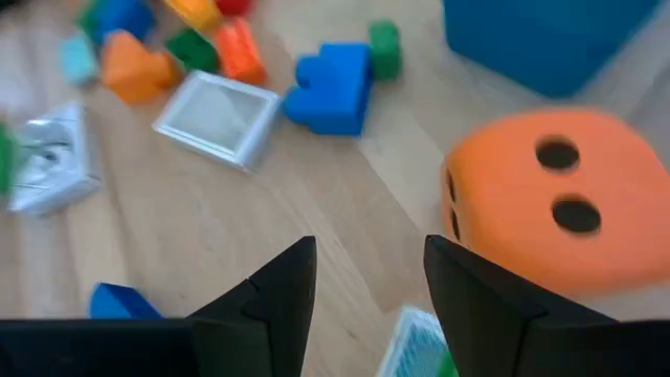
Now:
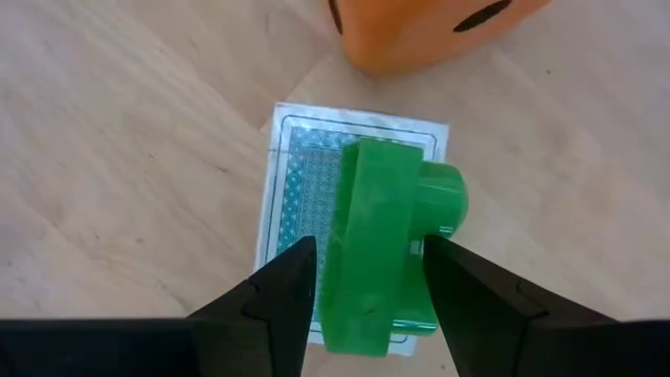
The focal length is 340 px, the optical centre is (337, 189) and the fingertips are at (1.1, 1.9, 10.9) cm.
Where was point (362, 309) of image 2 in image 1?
out of view
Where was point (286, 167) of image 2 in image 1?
[402, 352]
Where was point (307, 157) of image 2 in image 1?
[418, 350]
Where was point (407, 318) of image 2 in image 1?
out of view
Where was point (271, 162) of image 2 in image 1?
[392, 345]
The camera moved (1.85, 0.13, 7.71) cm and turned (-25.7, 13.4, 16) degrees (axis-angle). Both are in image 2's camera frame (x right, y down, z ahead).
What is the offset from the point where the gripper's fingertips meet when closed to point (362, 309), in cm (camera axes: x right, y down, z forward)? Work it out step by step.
Same point in image 1: out of view, so can't triangulate
Depth ≈ 10.0 cm
Right of the camera = (x - centre x) × depth / focal length = (362 - 337) × 10.0 / 340 = 0.7 cm
Down from the camera = (y - centre y) × depth / focal length = (309 - 189) × 10.0 / 340 = 3.5 cm
From the fingertips = (right, down, depth) - fingertips = (0.7, 3.5, 10.0) - (1.1, 1.9, 10.9) = (-0.4, 1.6, -0.9) cm
Would closing now pinch that exact spot? maybe
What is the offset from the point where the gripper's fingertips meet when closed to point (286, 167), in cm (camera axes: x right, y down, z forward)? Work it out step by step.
Same point in image 1: (402, 352)
Lens distortion: small
Without the rotation = (402, 352) rotated by (25.7, -13.4, -16) degrees = (337, 177)
Disparity in x = 337 - 286 = 51 px
Pixels from centre = 337 - 337 = 0 px
Depth = (focal length × move right - pixels from centre × move ahead) / disparity = (340 × 1.85 - 0 × 7.71) / 51 = (629 - 0) / 51 = 629 / 51 = 12.3 cm
Right of the camera = (x - centre x) × depth / focal length = (286 - 337) × 12.3 / 340 = -1.8 cm
Down from the camera = (y - centre y) × depth / focal length = (167 - 189) × 12.3 / 340 = -0.8 cm
From the fingertips = (right, down, depth) - fingertips = (-1.8, -0.8, 12.3) - (1.1, 1.9, 10.9) = (-2.9, -2.7, 1.4) cm
Would closing now pinch that exact spot? no
